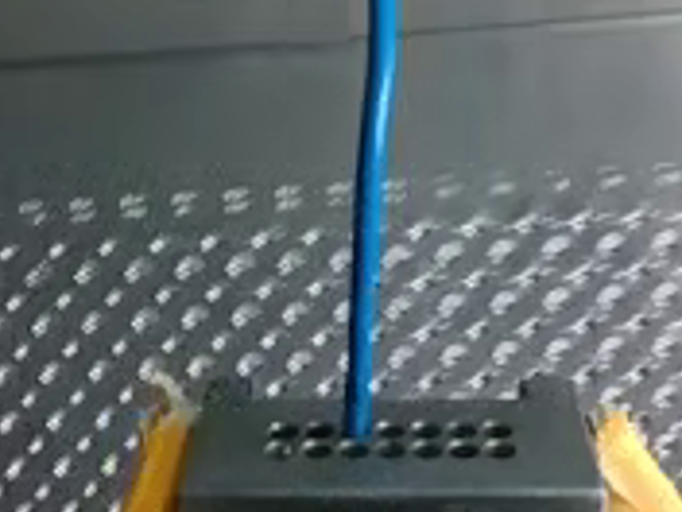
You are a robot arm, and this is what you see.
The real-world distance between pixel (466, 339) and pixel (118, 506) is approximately 160 mm.
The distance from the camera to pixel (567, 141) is 420 mm.
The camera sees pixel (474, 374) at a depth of 447 mm.
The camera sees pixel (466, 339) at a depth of 443 mm.
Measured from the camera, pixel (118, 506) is 478 mm away.
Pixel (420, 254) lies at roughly 437 mm from the camera.
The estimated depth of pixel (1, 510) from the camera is 484 mm.
